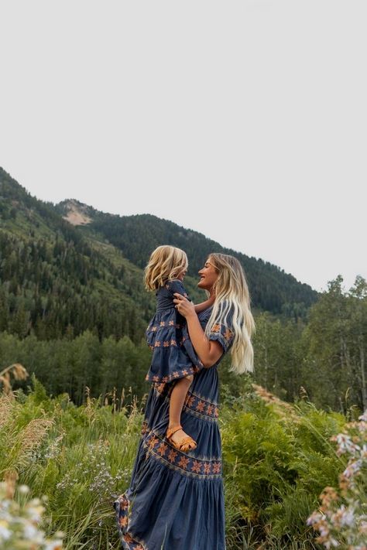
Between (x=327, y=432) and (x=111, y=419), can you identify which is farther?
(x=111, y=419)

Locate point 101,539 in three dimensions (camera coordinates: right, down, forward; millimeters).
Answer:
(-682, 2190, 3572)

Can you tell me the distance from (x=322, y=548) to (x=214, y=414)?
155cm

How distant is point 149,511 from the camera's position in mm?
3164

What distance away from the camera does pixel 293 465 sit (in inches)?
160

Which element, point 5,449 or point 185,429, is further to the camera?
point 5,449

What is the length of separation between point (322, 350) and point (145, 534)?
3738cm

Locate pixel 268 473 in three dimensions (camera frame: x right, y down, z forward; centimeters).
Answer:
(87, 204, 445)

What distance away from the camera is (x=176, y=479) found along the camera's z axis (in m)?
3.12

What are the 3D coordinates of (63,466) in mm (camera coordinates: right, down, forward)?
(-1158, 1851, 4180)

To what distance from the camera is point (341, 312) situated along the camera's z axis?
37.8 m

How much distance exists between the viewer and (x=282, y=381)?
5759cm

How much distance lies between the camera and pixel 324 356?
37.3 metres

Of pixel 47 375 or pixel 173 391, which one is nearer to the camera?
pixel 173 391

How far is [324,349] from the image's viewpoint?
37969 millimetres

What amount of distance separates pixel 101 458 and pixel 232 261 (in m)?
2.37

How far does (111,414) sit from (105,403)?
7.5 inches

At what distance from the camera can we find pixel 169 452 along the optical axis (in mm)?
3211

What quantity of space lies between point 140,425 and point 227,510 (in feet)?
7.36

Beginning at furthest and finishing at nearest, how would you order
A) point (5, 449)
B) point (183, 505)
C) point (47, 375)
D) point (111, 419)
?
point (47, 375)
point (111, 419)
point (5, 449)
point (183, 505)

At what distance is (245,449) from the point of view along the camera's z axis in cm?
470

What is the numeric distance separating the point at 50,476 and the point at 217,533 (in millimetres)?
1498

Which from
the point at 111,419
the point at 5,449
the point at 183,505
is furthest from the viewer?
the point at 111,419
